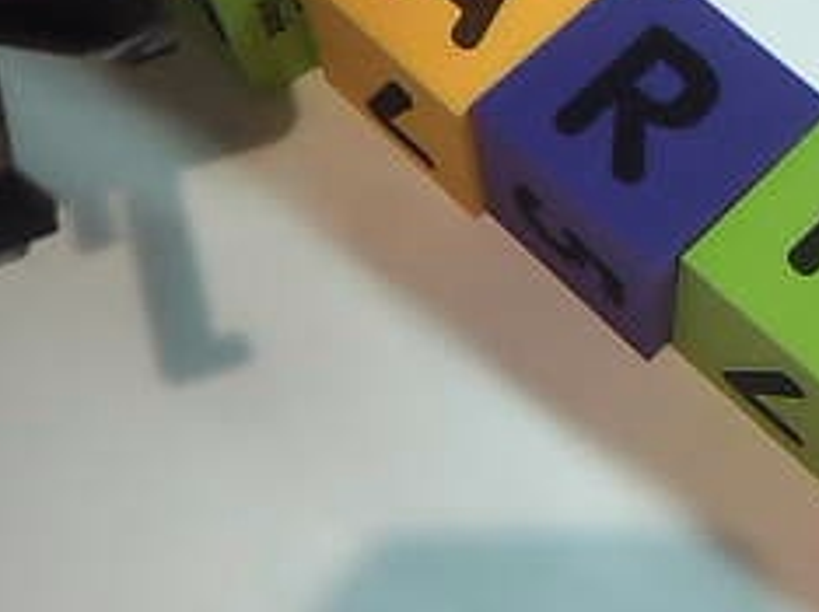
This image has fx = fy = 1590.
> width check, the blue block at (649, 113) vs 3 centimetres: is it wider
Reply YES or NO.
YES
